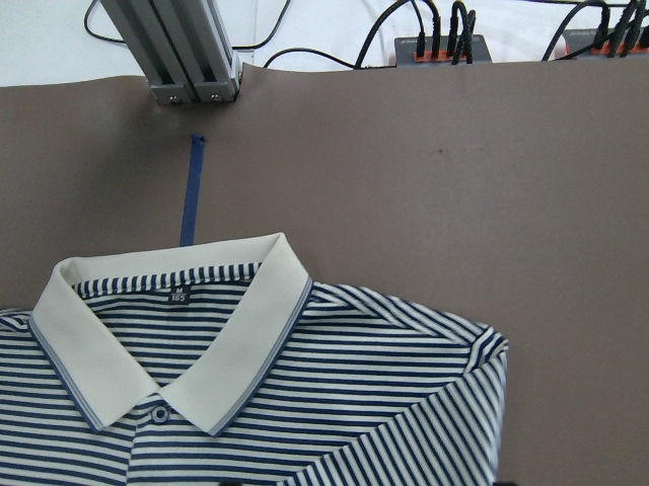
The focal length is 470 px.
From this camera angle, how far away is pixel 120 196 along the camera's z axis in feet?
1.165

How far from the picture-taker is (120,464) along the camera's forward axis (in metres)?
0.286

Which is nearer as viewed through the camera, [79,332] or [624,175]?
[79,332]

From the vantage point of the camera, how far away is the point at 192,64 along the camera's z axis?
0.335m

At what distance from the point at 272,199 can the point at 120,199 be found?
0.116 metres

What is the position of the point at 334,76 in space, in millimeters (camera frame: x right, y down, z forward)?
(7, -134, 381)

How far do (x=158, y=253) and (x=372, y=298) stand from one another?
154 millimetres

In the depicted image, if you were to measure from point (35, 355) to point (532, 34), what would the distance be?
1.789 feet

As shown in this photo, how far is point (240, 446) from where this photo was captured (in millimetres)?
289

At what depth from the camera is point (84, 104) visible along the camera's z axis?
0.385 m

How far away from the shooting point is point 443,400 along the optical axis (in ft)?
0.945

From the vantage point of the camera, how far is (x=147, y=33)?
1.022 ft

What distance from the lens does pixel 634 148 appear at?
0.344 meters

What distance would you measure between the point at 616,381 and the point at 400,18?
0.424 meters

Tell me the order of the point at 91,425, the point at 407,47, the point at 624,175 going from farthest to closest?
the point at 407,47, the point at 624,175, the point at 91,425

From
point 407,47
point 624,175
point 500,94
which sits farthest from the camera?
point 407,47

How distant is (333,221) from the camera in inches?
13.34

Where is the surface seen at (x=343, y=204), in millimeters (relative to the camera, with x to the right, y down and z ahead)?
(13, -27, 343)

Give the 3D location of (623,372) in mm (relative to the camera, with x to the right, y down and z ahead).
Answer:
(185, 82, 291)

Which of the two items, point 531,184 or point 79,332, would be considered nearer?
point 79,332

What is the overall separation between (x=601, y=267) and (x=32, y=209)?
412 millimetres

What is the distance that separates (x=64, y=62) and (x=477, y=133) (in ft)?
1.558

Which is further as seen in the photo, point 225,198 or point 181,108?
point 181,108
